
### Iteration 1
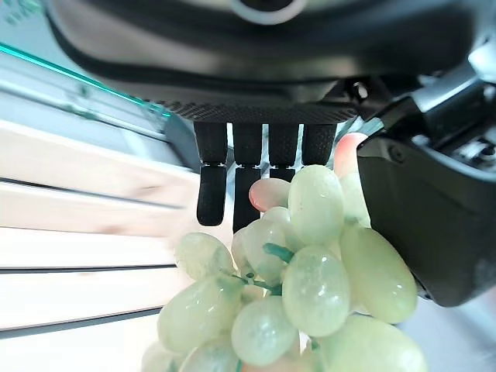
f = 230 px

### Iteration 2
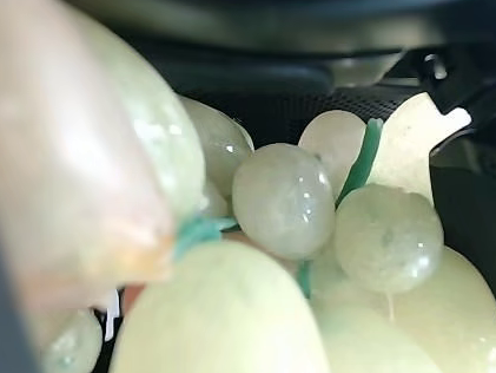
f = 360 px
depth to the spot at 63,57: 5 cm.
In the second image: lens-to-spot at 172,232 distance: 6 cm.
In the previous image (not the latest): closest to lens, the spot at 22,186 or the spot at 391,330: The spot at 391,330.
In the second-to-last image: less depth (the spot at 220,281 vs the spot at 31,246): The spot at 220,281.
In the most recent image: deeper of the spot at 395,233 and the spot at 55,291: The spot at 395,233.
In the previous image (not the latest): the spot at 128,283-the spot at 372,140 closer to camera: The spot at 372,140.
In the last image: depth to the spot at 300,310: 7 cm.
